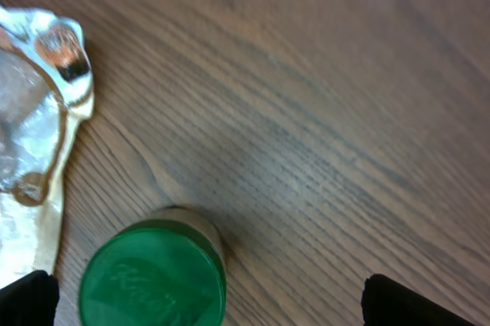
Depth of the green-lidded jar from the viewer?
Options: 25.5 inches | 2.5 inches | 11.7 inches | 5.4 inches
5.4 inches
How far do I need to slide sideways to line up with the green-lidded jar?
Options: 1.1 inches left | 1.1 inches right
1.1 inches left
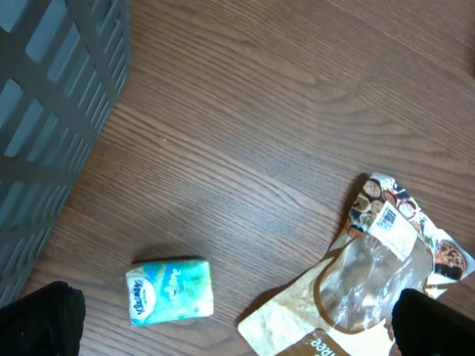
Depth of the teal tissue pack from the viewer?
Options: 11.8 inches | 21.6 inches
11.8 inches
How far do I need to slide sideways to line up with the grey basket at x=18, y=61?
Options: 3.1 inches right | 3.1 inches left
3.1 inches left
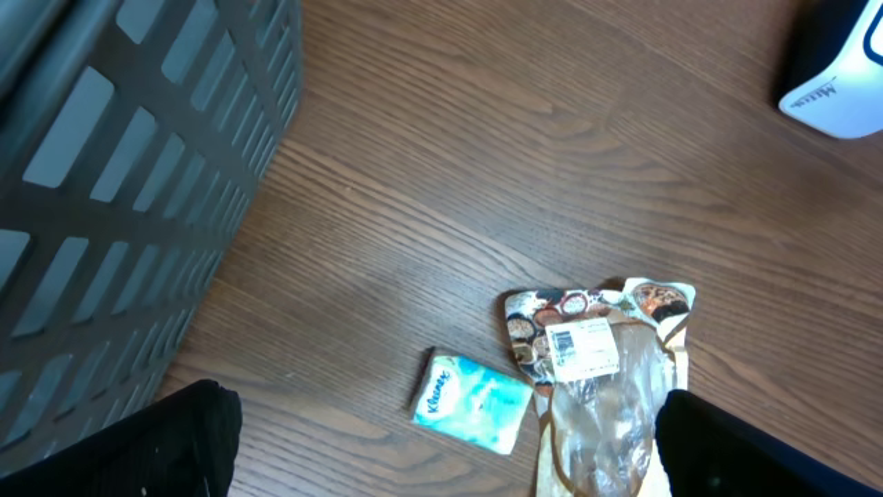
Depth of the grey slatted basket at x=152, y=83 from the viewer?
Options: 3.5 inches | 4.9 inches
4.9 inches
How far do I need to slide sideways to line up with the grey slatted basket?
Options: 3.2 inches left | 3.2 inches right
3.2 inches left
